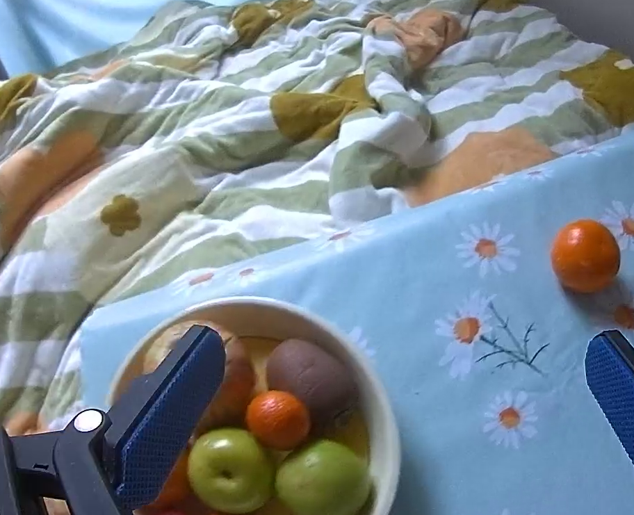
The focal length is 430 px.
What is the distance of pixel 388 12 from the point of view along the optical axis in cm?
95.5

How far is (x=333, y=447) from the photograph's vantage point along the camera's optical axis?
8.89 inches

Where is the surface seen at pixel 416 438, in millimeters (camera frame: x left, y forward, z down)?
(-59, 259, 120)

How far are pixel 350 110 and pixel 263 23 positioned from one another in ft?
1.61

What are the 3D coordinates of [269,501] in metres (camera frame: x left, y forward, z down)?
(0.038, 0.243, 0.156)

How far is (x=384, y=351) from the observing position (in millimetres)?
298

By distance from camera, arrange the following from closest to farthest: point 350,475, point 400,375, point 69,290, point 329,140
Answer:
point 350,475 < point 400,375 < point 69,290 < point 329,140

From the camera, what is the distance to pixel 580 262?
0.873ft

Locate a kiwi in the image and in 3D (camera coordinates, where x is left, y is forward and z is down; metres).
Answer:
(312, 379), at (0.005, 0.250, 0.073)

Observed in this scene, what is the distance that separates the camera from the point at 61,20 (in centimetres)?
106.2

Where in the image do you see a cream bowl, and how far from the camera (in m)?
[381,450], 0.233 m

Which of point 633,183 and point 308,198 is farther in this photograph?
point 308,198

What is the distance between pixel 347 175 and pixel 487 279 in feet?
0.88

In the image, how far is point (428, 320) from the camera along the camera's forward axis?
0.30m

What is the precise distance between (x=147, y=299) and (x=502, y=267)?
0.31 meters

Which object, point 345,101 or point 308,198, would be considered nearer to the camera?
point 308,198

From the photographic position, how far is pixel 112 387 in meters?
0.27

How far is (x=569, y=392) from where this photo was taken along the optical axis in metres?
0.25

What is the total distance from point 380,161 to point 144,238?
1.247 ft
